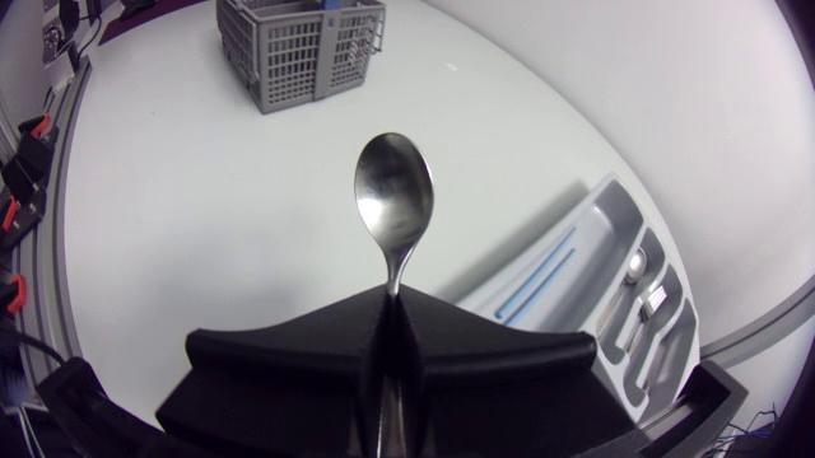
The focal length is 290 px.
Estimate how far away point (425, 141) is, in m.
0.326
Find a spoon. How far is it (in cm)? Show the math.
Location: (391, 180)
Edge pixels: (384, 133), (406, 263)
Apparent size = sqrt((406 - 384)^2 + (263 - 133)^2) = 132 px
Physical size: about 4.5 cm
Distance from the camera = focal length * physical size / apparent size = 290 * 4.5 / 132 = 9.9 cm
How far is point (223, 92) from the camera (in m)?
0.295
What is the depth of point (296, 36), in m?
0.226
